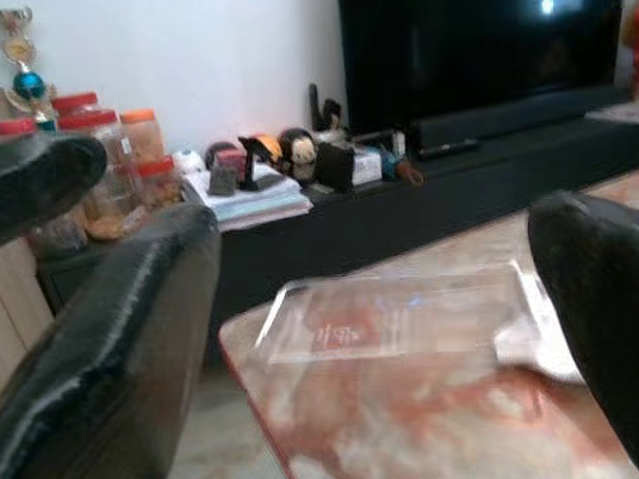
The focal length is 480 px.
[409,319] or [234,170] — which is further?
[234,170]

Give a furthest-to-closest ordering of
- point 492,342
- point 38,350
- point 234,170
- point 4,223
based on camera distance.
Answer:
1. point 234,170
2. point 492,342
3. point 4,223
4. point 38,350

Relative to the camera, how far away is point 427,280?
38.4 centimetres

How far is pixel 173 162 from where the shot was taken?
1172mm

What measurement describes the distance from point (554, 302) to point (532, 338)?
21.3 cm

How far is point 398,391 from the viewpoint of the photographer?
0.27 meters

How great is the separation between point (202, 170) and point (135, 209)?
0.840 ft

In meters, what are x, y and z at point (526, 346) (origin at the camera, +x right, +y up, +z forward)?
(0.122, -0.063, 0.284)

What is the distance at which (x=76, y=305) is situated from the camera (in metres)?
0.06

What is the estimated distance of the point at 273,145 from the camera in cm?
132.8

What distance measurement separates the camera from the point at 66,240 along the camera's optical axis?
959mm

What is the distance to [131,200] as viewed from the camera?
3.433ft

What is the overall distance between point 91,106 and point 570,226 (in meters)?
1.17

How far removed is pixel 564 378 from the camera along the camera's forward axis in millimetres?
260

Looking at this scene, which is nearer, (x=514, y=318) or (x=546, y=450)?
(x=546, y=450)

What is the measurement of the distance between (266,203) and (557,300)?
3.066ft

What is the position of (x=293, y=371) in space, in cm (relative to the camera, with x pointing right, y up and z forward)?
(-1.6, -8.2, 30.2)

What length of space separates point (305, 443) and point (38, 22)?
123.8 cm

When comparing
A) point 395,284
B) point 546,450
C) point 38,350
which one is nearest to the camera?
point 38,350

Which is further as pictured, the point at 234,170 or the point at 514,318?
the point at 234,170

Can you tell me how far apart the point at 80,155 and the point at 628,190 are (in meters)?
0.54

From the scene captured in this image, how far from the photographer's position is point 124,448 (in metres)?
0.07

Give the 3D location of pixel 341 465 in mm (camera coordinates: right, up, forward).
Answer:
(10, -109, 232)
